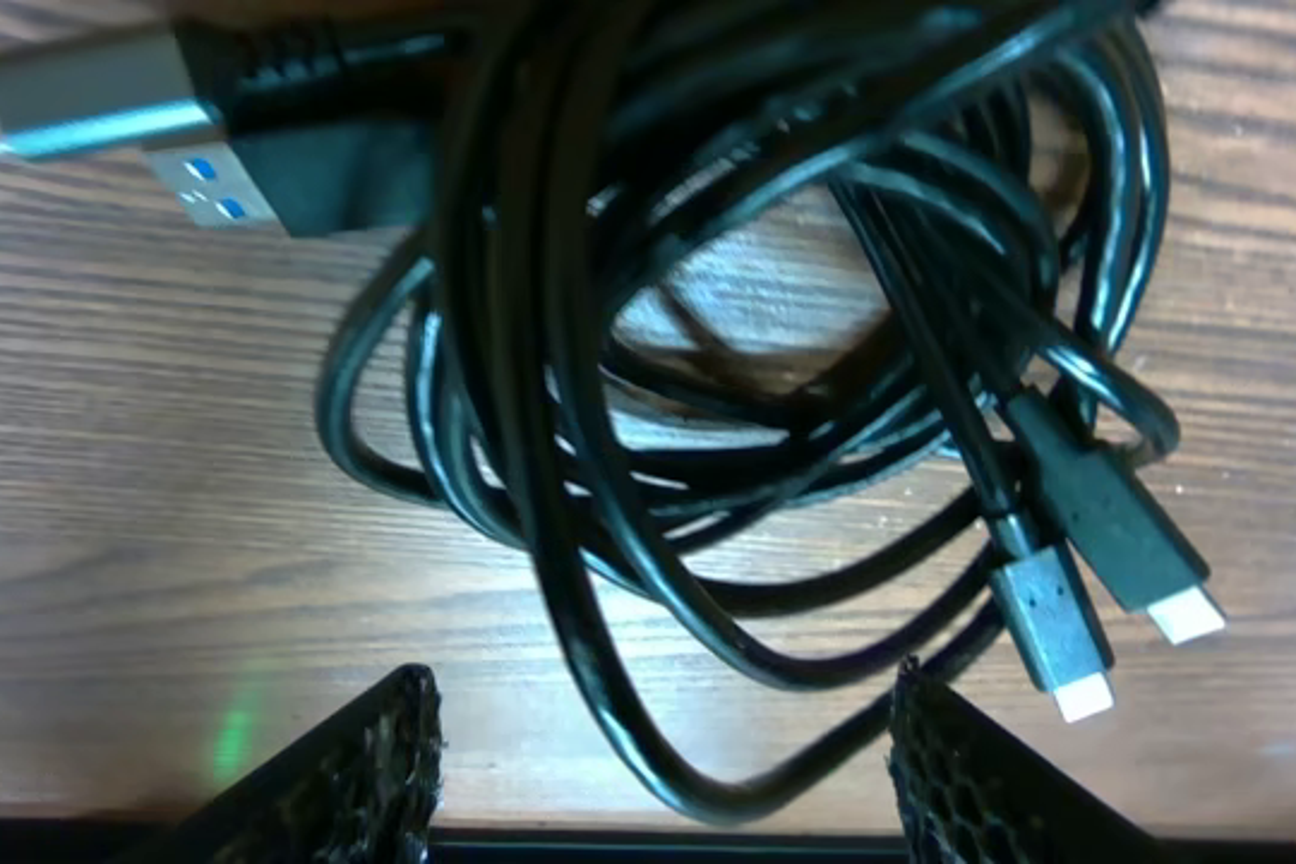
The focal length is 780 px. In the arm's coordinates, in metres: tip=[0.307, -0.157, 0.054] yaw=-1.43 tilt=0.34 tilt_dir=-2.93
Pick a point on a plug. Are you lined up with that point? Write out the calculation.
Plug: at (1124, 536)
Where the gripper would land: (666, 385)
Gap right in the image ~ 0.062 m
Gap up in the image ~ 0.007 m (measured in the arm's xy plane; from this camera angle, the point appears below the landing spot)
Image right, in the arm's axes = (cos(yaw), sin(yaw)) = (cos(-1.43), sin(-1.43)) = (0.140, -0.990)
Image up, in the arm's axes = (-sin(yaw), cos(yaw)) = (0.990, 0.140)
Move = gap right * image right + gap up * image up = 0.062 * (0.140, -0.990) + 0.007 * (0.990, 0.140) = (0.016, -0.060) m
New position = tip + move = (0.307, -0.157) + (0.016, -0.060) = (0.323, -0.217) m
Length of the move = sqrt(0.016**2 + (-0.060)**2) = 0.062 m
Lined up (within 0.02 m)? 0.062 >= 0.02, so no
